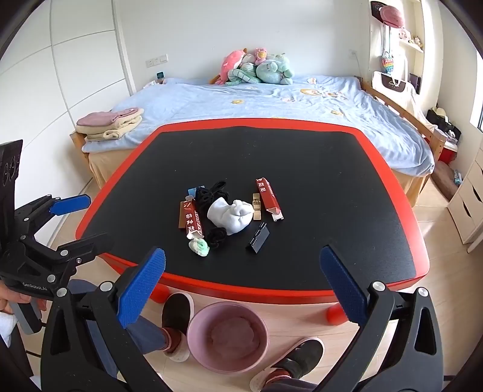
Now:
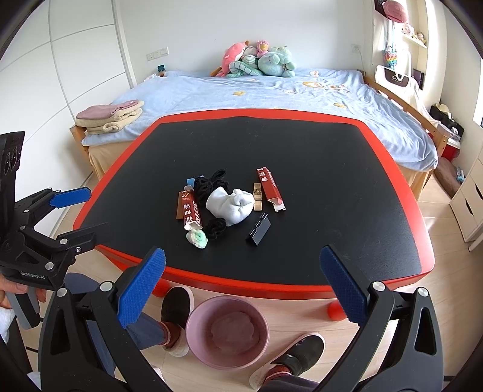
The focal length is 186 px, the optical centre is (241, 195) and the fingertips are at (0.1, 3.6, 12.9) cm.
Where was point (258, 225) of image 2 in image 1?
[257, 234]
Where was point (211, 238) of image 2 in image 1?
[212, 246]
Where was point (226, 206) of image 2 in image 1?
[227, 216]
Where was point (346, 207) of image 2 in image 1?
[342, 215]
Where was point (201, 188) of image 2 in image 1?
[202, 198]
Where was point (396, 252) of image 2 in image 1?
[390, 257]
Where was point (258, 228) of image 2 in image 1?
[257, 237]
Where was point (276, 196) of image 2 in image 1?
[274, 205]
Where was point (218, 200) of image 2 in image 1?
[219, 210]
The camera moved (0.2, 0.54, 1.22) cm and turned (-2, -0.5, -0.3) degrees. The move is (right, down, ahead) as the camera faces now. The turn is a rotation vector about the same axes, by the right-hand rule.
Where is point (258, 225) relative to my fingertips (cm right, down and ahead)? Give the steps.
Match in image 1: (257, 234)
Lens distortion: small
With the camera's turn undone = (257, 234) rotated by (2, 0.5, 0.3) degrees = (258, 227)
Shift in y = 227 - 225 = 2 px, too small to triangulate
Depth: about 23.5 cm
Right of the camera = (x - centre x) * depth / focal length = (258 - 241) * 23.5 / 186 = 2.1 cm
Down from the camera = (y - centre y) * depth / focal length = (225 - 195) * 23.5 / 186 = 3.8 cm
Offset = (right, down, depth) - fingertips = (2.1, 3.8, 23.5) - (0.1, 3.6, 12.9) = (2.0, 0.2, 10.6) cm
Between the fingers? no
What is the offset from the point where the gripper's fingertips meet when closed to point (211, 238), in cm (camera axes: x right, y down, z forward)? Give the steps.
Match in image 1: (212, 246)
Lens distortion: small
With the camera's turn undone = (212, 246) rotated by (2, 0.5, 0.3) degrees = (214, 239)
Shift in x = 214 - 211 = 3 px, too small to triangulate
Depth: about 23.8 cm
Right of the camera = (x - centre x) * depth / focal length = (211 - 241) * 23.8 / 186 = -3.8 cm
Down from the camera = (y - centre y) * depth / focal length = (238 - 195) * 23.8 / 186 = 5.5 cm
Offset = (right, down, depth) - fingertips = (-3.8, 5.5, 23.8) - (0.1, 3.6, 12.9) = (-3.9, 1.9, 10.9) cm
Between the fingers? no
